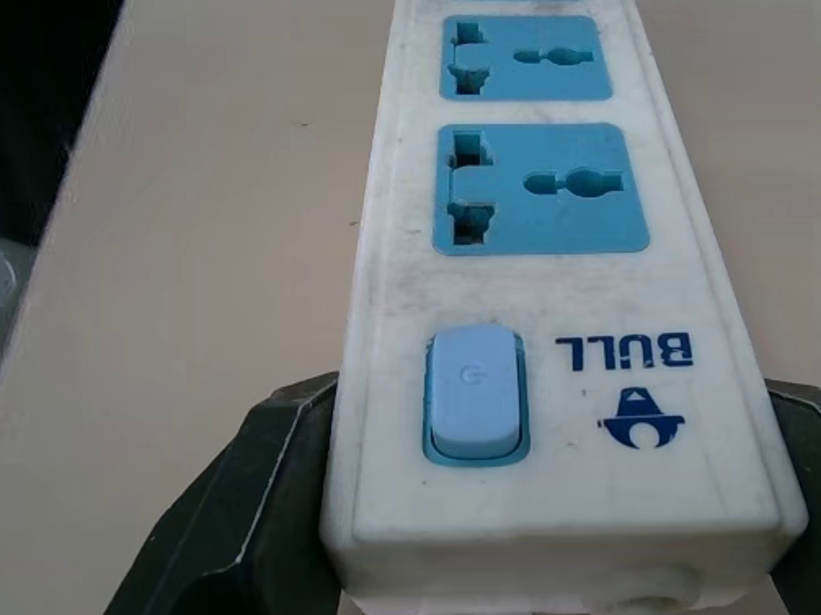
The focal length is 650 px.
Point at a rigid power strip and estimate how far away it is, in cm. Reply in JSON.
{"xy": [559, 442], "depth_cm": 7.5}
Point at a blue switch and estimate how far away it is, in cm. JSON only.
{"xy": [475, 410], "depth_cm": 7.5}
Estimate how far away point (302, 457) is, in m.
0.073
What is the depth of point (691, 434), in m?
0.076
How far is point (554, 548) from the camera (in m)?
0.071
